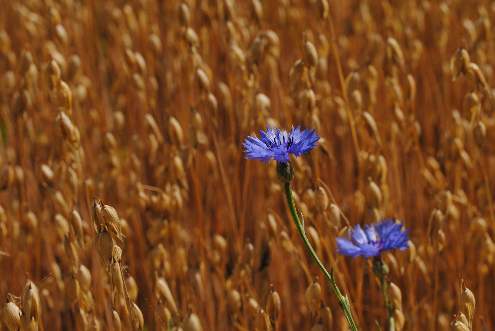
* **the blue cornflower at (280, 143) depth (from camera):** 11 inches
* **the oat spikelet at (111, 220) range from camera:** 11 inches
